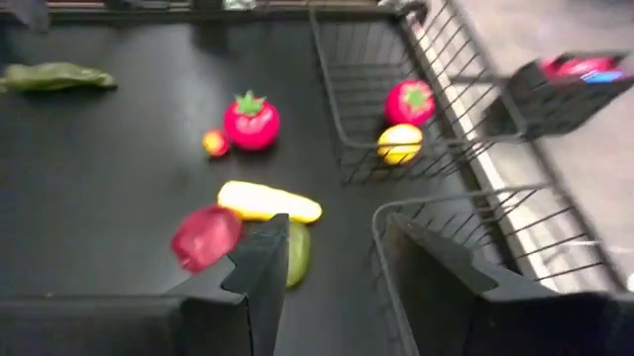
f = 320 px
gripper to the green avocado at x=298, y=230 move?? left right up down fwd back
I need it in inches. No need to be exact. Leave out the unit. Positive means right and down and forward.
[-1, 5, 8]
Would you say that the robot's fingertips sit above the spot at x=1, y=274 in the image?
yes
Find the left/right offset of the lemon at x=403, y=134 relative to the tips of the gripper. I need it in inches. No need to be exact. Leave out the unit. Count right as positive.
4
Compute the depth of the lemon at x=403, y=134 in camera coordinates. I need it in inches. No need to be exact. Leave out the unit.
17
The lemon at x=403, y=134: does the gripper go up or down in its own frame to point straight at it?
down
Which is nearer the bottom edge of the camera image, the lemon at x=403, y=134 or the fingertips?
the fingertips
